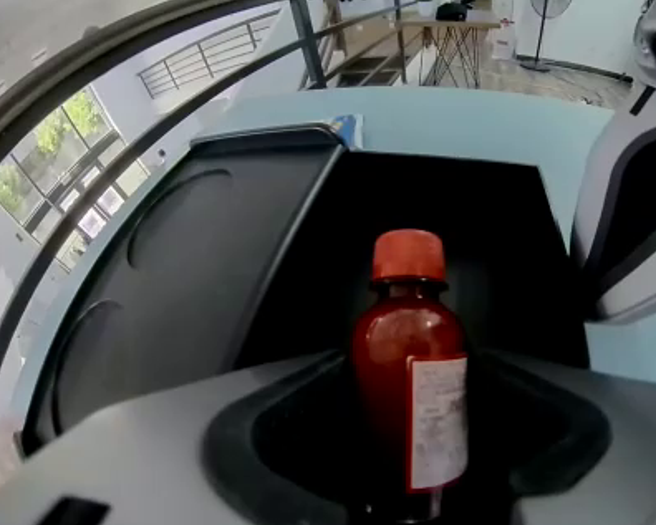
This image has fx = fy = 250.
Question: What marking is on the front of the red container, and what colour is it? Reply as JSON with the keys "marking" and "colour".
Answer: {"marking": "label", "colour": "white"}

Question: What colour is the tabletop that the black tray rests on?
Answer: Pale blue

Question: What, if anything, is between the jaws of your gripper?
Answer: A red bottle with a red cap is between the gripper's jaws.

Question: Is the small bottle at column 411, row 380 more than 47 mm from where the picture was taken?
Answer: yep

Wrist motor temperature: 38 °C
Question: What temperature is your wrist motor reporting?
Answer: 38 °C

